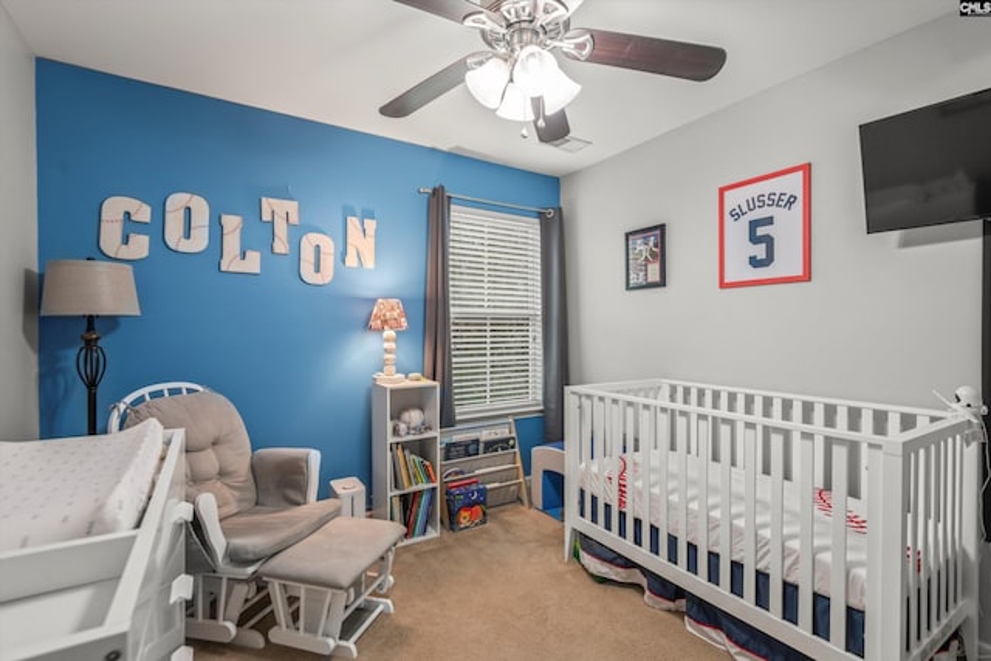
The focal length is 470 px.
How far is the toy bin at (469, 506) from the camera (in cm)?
289.3
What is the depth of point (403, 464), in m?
2.705
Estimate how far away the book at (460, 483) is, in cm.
296.6
